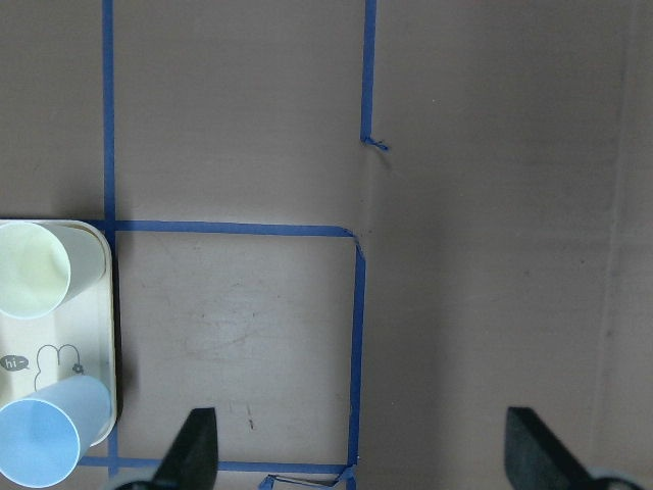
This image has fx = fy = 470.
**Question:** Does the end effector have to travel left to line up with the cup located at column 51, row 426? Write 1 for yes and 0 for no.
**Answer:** 1

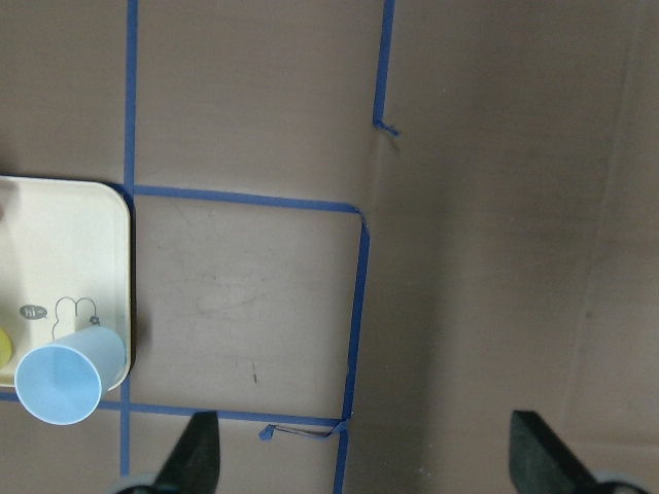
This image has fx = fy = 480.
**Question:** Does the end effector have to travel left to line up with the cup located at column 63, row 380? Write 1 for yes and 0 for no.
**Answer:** 1

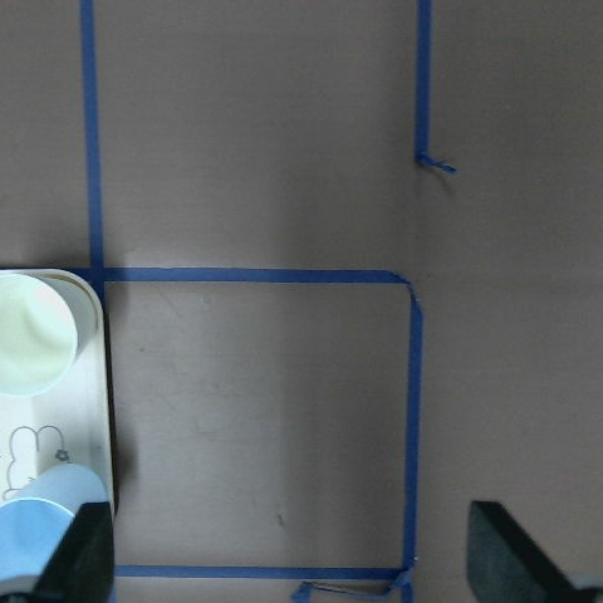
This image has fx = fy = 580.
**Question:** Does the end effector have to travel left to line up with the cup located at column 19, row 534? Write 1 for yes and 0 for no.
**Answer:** 1

